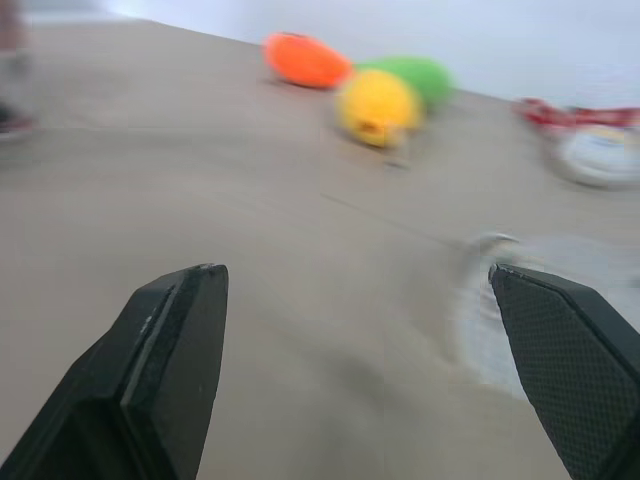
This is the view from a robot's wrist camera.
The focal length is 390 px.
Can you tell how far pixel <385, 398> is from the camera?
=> Estimated at 13.9 centimetres.
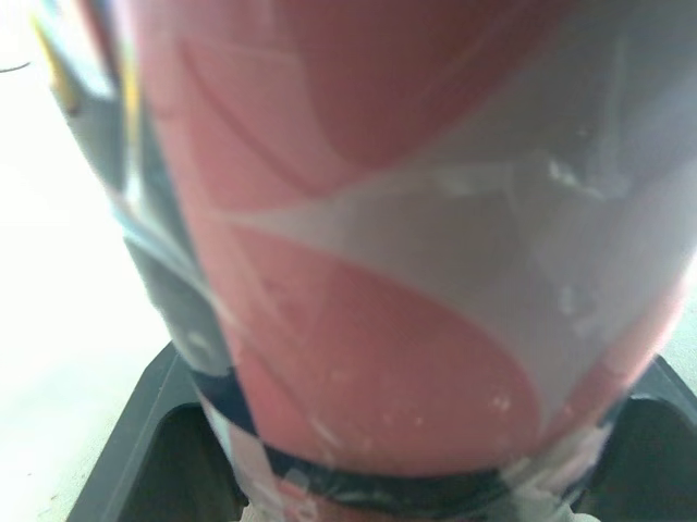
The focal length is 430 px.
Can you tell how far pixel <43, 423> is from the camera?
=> Estimated at 10.3 centimetres.
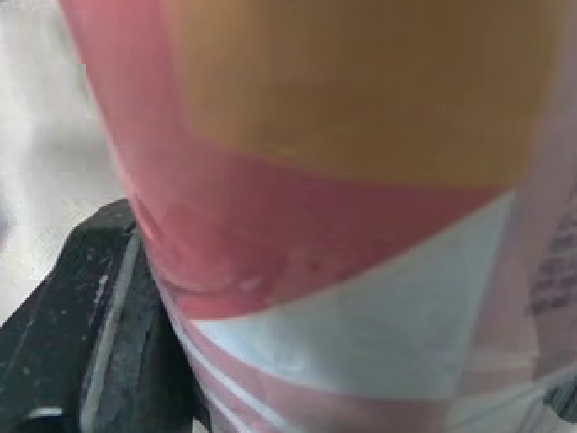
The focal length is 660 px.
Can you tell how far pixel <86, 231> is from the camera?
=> Estimated at 7.2 centimetres.
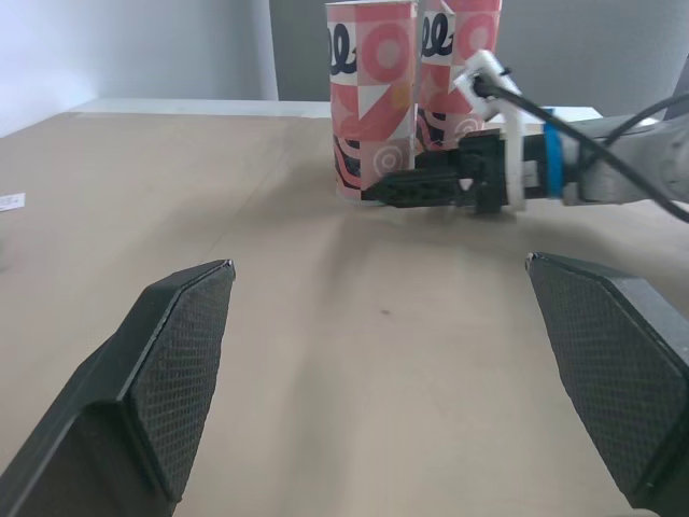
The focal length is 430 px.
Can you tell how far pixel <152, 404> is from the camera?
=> Estimated at 6.1 centimetres.
